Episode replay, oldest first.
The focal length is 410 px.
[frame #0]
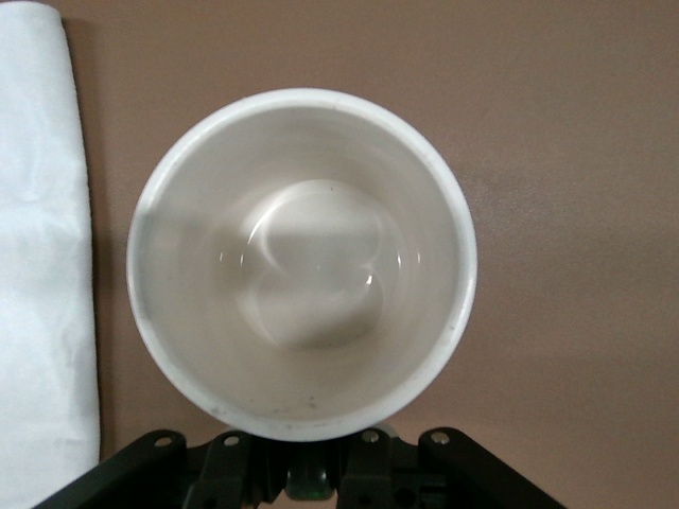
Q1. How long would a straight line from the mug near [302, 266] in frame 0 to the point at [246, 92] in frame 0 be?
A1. 9.7 cm

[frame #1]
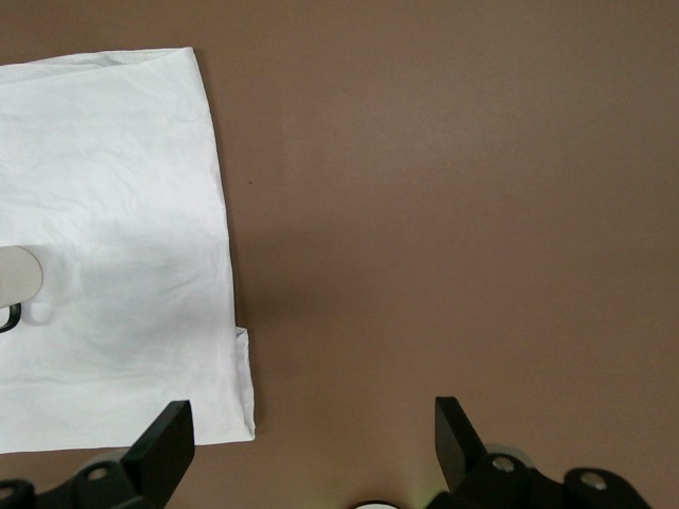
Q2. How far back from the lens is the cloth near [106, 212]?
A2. 60.2 cm

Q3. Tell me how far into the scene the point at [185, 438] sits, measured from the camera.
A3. 14.2 cm

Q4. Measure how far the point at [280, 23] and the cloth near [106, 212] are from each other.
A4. 36.9 cm

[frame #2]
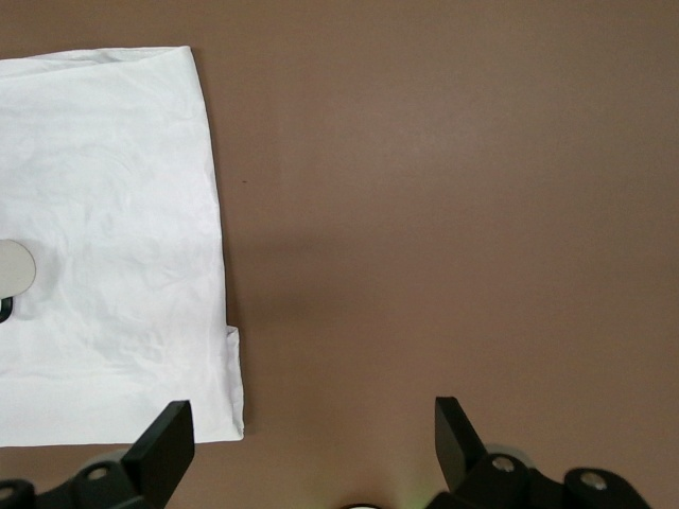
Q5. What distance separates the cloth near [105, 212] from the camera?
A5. 60.5 cm

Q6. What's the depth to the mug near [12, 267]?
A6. 57.4 cm

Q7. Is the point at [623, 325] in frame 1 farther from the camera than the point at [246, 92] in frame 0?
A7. yep

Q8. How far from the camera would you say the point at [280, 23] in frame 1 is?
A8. 55.7 cm

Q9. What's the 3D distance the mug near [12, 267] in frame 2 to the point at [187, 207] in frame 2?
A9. 25.5 cm

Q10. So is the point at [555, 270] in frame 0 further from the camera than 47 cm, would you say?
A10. nope

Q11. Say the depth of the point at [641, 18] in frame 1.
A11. 54.4 cm

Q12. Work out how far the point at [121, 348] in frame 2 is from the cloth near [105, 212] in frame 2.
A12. 20.9 cm

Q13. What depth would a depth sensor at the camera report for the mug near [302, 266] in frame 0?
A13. 19.3 cm

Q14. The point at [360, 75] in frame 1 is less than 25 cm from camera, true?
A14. nope

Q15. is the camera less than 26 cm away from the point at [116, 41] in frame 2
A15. nope

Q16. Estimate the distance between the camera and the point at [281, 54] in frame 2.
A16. 56.9 cm

